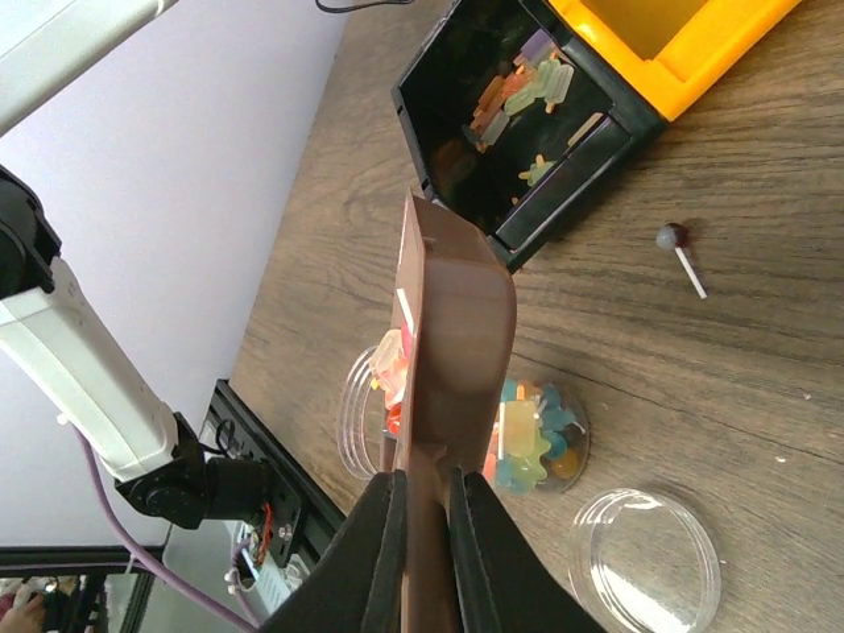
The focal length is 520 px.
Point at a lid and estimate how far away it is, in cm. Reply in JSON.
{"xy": [646, 574], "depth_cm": 23.4}
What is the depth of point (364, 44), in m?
0.693
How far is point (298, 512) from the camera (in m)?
0.481
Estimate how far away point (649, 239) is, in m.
0.278
